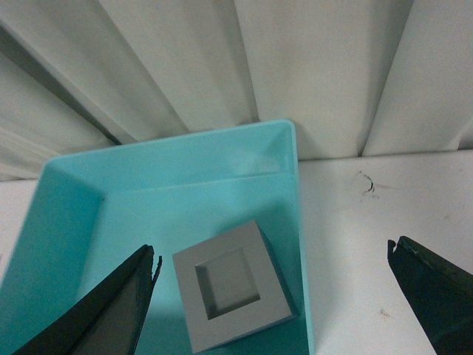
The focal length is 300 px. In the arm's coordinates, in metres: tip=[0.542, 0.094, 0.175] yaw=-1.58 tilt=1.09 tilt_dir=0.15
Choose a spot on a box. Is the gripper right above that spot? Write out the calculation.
Box: at (232, 293)
Where the gripper would land: (301, 308)
Offset right in the picture ≈ -0.063 m
Offset up in the picture ≈ 0.017 m
Picture right, in the arm's axes = (cos(yaw), sin(yaw)) = (cos(-1.58), sin(-1.58)) = (-0.009, -1.000)
Picture up, in the arm's axes = (-sin(yaw), cos(yaw)) = (1.000, -0.009)
Move = offset right * picture right + offset up * picture up = -0.063 * (-0.009, -1.000) + 0.017 * (1.000, -0.009) = (0.018, 0.063) m
Goal = tip + move = (0.542, 0.094) + (0.018, 0.063) = (0.560, 0.157) m
Length of the move = sqrt(0.018^2 + 0.063^2) = 0.066 m
Lined up (within 0.02 m)? 0.066 >= 0.02, so no
